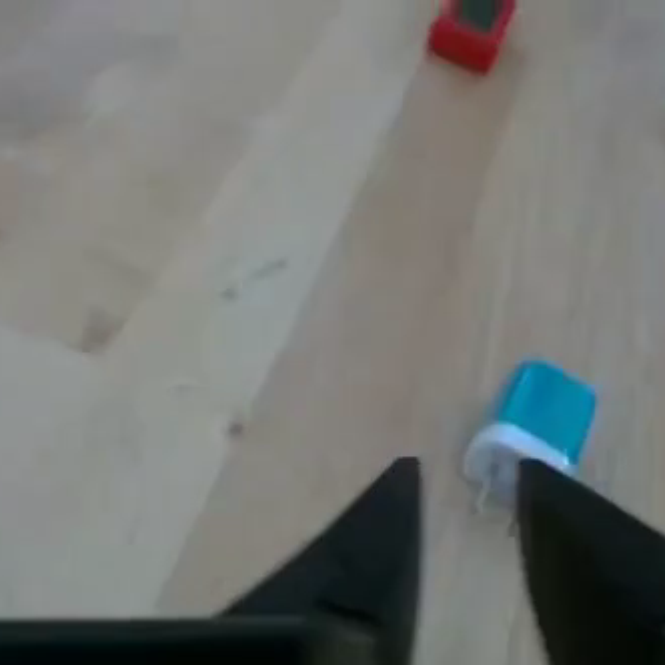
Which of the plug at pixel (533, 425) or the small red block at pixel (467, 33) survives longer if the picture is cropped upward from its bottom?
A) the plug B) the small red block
B)
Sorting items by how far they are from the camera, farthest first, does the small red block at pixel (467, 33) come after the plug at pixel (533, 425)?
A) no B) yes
A)
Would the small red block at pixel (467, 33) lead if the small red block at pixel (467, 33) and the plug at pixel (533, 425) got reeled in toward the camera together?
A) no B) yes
A)
